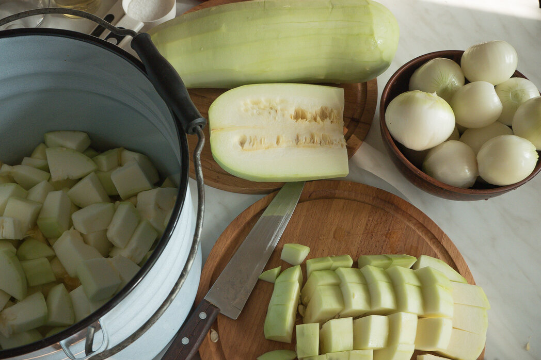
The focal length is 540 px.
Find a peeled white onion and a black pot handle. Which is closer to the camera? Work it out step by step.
Peeled white onion: at (419, 119), depth ≈ 58.3 cm
Black pot handle: at (167, 84), depth ≈ 43.4 cm
Compare the depths: 43.4 < 58.3
Closer: black pot handle
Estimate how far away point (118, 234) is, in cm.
54.2
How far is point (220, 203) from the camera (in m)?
0.685
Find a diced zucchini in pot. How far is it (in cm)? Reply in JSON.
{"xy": [21, 315], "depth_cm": 51.0}
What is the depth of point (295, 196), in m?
0.645
